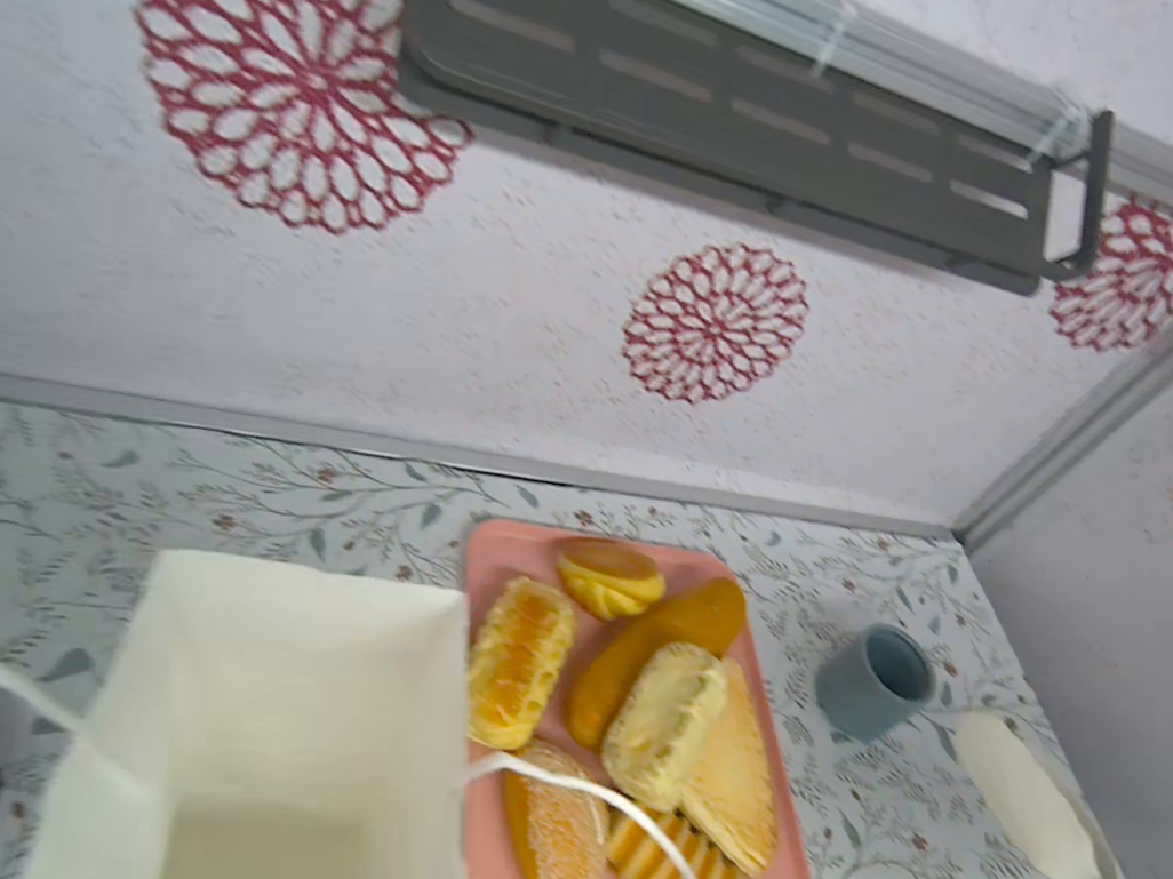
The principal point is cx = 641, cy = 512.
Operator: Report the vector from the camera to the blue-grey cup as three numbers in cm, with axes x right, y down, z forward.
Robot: (24.9, 13.1, 64.5)
